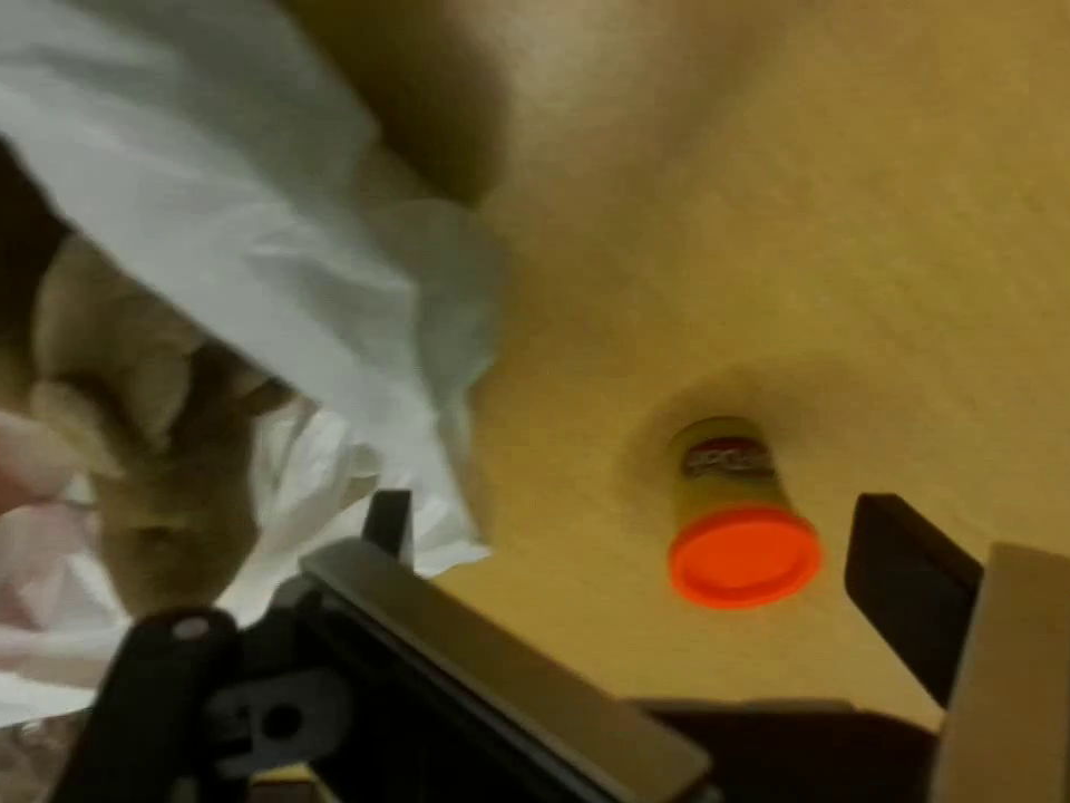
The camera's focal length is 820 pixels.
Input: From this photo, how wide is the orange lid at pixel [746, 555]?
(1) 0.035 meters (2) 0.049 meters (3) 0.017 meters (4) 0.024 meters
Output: 2
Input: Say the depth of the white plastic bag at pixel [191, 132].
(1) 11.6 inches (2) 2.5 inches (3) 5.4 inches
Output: 3
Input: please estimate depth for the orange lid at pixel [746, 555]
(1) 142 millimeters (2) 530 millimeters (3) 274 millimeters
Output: 3
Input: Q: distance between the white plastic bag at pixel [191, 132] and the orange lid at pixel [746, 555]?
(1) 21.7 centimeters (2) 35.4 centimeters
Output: 1
